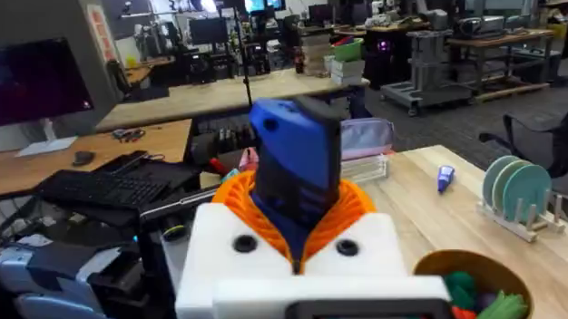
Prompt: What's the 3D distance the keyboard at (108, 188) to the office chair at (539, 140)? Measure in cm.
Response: 186.3 cm

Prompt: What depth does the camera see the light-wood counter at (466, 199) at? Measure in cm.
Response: 76.6 cm

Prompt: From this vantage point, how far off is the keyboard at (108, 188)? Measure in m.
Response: 0.974 m

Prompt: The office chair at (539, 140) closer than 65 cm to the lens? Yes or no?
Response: no

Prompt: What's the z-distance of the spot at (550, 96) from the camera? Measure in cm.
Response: 382.3 cm

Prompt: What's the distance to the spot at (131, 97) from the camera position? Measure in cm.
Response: 266.7 cm

